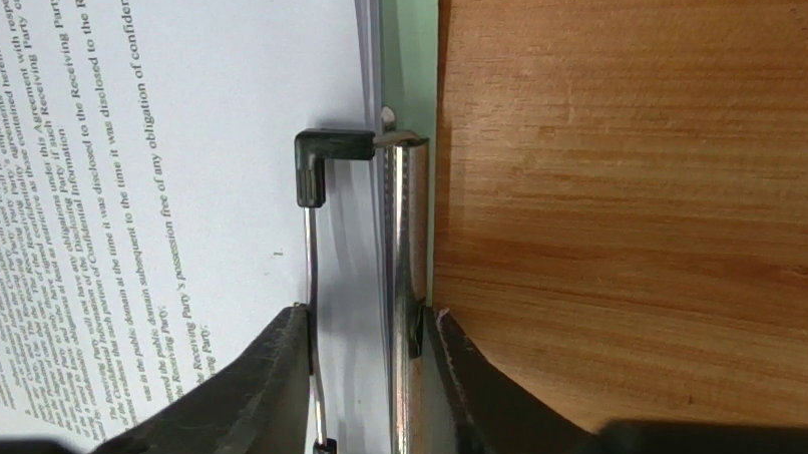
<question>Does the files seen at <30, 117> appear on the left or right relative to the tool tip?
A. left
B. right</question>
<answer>A</answer>
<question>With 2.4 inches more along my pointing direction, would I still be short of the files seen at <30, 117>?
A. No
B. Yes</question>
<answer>B</answer>
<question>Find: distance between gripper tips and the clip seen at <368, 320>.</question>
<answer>0.3 centimetres</answer>
